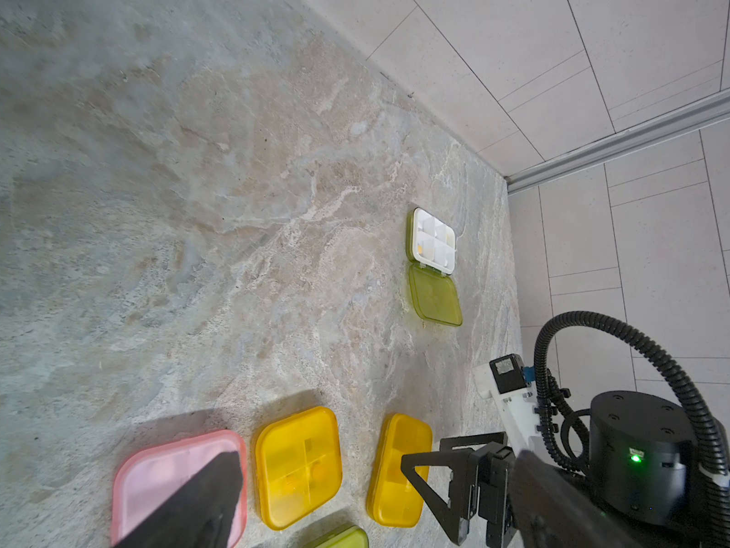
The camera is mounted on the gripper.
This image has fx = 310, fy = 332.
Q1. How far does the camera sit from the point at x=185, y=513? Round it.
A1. 0.07 m

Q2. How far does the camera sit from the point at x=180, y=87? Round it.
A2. 0.23 m

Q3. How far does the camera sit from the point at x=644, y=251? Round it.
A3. 0.53 m

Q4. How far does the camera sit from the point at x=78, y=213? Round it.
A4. 0.18 m

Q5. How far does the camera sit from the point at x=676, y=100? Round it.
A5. 0.48 m

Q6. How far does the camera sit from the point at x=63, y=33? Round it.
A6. 0.19 m

